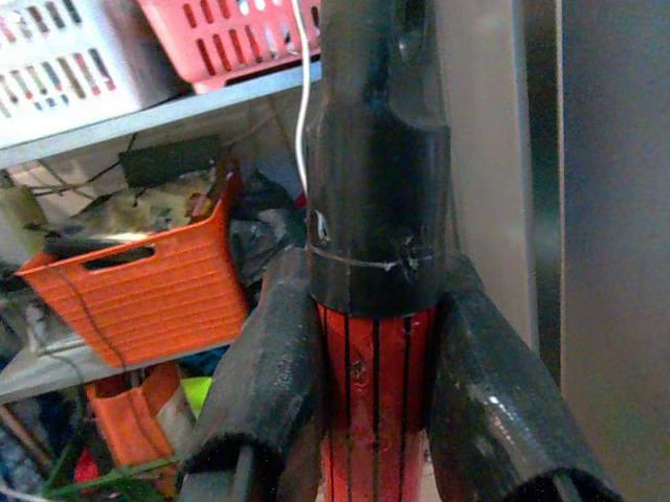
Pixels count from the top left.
Please report the distance between the lens and the surface at (404, 358). Tell me briefly. Looks like 6.7 cm.
Distance, the surface at (404, 358) to the surface at (239, 97)? Tell me briefly. Close to 53.5 cm.
Check which of the surface at (562, 192) and the surface at (314, 228) is farther from the camera. Tell me briefly. It's the surface at (562, 192).
If I'm looking through this camera, how far away is the surface at (239, 97)? Tell me briefly. Approximately 53.9 cm.
Would you say the surface at (509, 211) lies more than 30 cm from where the camera is? Return a boolean. true
Give me the direct distance from the surface at (571, 142) to the surface at (562, 192). Tell me briefly. I get 4.5 cm.
From the camera, how far is the surface at (571, 142)? Tell me briefly. Maybe 36.0 cm.
